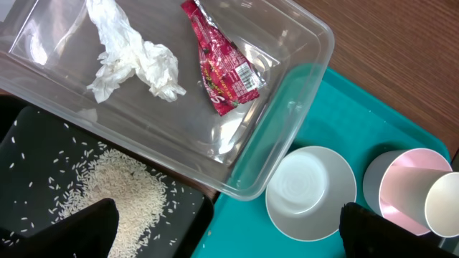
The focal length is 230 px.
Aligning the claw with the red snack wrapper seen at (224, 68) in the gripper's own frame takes 0.3 inches to the left and 0.6 inches up.
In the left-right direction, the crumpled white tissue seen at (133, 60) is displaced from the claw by 3.9 inches to the left.
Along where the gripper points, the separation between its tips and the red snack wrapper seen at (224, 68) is 8.4 inches.
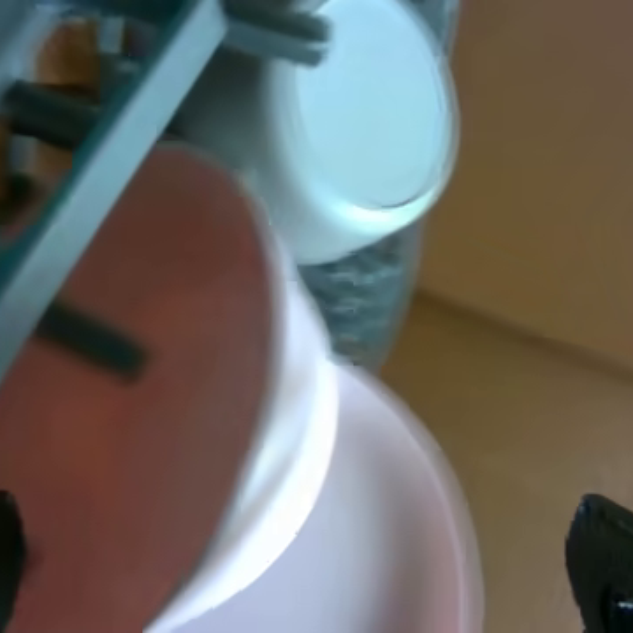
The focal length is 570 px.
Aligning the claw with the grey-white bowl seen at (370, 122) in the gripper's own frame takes 1.1 inches to the right and 1.9 inches up.
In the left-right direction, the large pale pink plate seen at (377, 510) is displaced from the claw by 1.3 inches to the right.
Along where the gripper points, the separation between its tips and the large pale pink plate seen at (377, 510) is 3.9 inches.
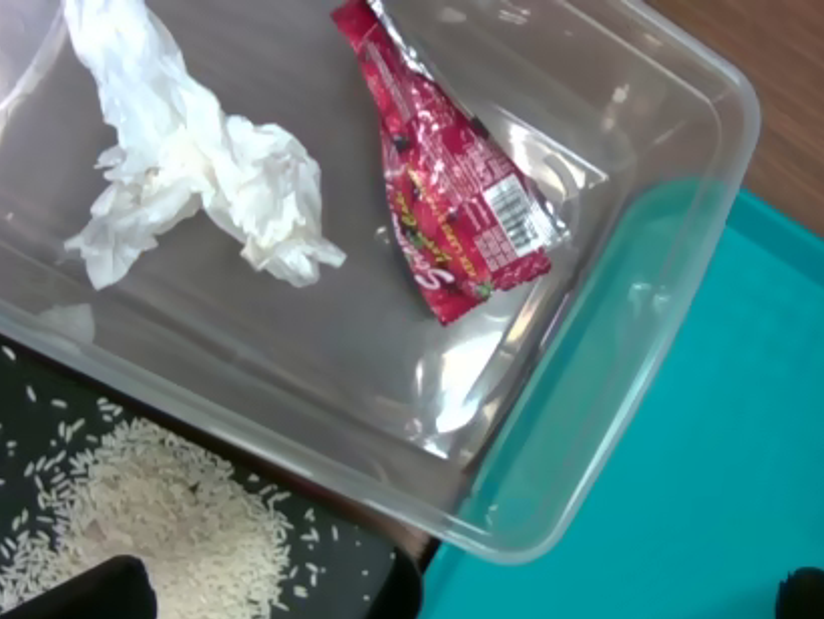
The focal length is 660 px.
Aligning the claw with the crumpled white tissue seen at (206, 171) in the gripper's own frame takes 3.9 inches to the left and 1.2 inches up.
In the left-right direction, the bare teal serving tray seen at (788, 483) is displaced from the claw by 6.8 inches to the right.
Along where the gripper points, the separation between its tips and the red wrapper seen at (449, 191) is 8.4 inches.
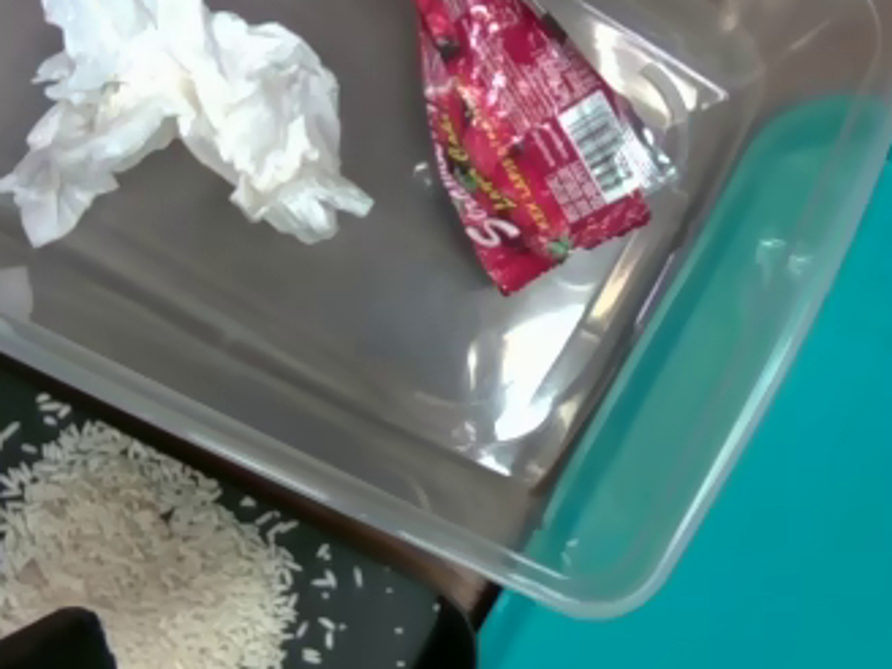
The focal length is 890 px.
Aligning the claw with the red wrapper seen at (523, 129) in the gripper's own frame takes 0.2 inches to the left and 0.4 inches up.
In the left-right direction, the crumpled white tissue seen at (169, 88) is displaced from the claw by 4.0 inches to the left.
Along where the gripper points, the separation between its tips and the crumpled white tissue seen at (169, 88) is 7.1 inches.
